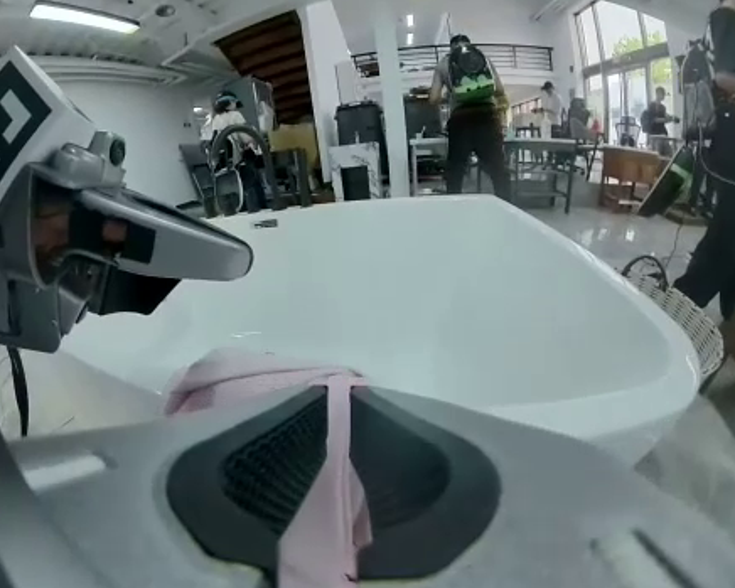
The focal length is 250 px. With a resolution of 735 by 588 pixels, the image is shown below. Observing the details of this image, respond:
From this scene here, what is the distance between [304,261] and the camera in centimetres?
80.9

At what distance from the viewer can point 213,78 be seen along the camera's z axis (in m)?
3.163

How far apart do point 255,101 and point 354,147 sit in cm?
173.4

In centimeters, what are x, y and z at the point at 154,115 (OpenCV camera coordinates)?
(-330.6, -275.6, 258.4)

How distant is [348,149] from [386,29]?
1430 millimetres

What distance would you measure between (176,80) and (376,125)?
11.393 ft

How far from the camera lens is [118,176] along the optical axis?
0.397 feet

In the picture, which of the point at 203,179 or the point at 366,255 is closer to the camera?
the point at 366,255

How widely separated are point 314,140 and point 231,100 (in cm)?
110.5

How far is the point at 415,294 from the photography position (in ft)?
2.619

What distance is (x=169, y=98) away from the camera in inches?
107.84

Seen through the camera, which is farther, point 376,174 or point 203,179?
point 203,179

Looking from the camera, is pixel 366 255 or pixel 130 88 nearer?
pixel 366 255

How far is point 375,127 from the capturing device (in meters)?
2.662

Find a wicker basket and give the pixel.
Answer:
[675,302]

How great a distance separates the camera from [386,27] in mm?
1821

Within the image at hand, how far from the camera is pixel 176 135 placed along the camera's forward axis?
309.9 centimetres

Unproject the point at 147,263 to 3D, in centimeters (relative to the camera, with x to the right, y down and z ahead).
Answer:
(-11.7, -1.3, 10.7)
